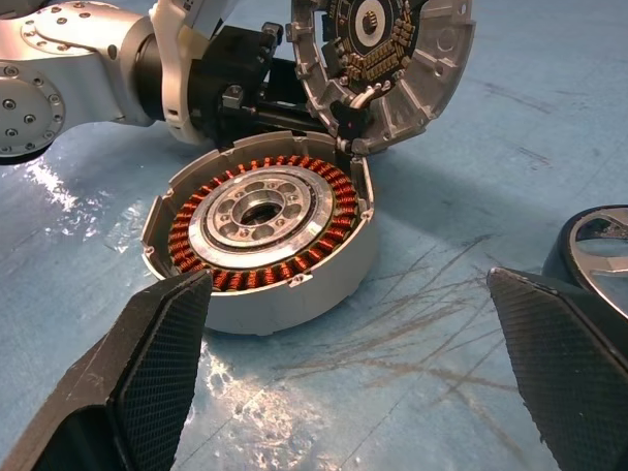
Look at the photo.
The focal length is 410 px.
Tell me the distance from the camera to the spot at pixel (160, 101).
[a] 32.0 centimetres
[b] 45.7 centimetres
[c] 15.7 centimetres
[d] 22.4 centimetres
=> [d] 22.4 centimetres
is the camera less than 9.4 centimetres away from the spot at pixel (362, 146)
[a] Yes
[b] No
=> [b] No
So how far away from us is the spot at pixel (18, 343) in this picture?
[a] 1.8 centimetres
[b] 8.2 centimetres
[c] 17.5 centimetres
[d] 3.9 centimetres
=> [c] 17.5 centimetres
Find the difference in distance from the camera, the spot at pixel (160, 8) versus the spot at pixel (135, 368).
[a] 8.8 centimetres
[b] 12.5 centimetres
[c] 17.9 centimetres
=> [b] 12.5 centimetres
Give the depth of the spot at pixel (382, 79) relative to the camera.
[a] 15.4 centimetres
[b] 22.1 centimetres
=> [a] 15.4 centimetres
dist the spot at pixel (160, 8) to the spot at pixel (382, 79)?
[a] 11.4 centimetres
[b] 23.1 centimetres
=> [a] 11.4 centimetres
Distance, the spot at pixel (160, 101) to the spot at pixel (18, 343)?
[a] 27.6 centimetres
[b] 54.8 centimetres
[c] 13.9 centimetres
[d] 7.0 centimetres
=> [c] 13.9 centimetres
